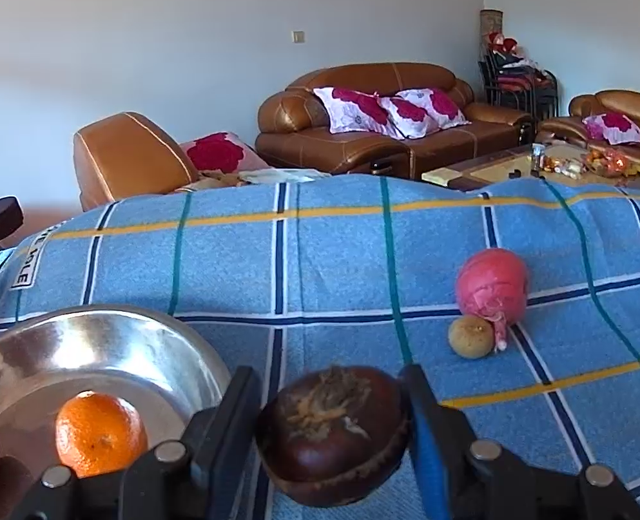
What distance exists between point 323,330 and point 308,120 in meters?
2.252

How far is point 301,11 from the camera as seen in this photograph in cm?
242.9

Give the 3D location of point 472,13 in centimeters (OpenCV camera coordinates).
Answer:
(162.7, -268.6, 343.4)

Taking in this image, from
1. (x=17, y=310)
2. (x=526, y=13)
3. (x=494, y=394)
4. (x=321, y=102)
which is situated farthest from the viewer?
(x=526, y=13)

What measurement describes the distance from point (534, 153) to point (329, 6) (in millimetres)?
1964

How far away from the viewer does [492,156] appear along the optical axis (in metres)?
1.749

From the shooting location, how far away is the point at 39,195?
184.9cm

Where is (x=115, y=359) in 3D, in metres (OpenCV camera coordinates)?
(-0.132, 0.062, 0.224)

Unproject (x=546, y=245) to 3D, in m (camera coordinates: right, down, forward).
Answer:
(0.169, -0.012, 0.261)

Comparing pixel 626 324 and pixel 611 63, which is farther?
pixel 611 63

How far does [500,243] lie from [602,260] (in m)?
0.092

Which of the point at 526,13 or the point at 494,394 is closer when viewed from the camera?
the point at 494,394

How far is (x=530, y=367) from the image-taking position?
205mm

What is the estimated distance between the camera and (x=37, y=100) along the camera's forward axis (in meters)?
1.652

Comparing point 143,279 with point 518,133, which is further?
point 518,133

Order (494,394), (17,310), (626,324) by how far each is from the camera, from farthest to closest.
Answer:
(17,310) > (626,324) > (494,394)

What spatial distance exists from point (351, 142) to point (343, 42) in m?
1.261

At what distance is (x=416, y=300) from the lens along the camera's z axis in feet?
0.865

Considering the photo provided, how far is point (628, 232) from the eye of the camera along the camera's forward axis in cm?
25.9

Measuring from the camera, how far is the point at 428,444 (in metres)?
0.078

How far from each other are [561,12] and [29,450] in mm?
4600

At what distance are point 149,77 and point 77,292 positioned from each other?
223.5cm

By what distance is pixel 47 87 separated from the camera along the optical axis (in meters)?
1.666
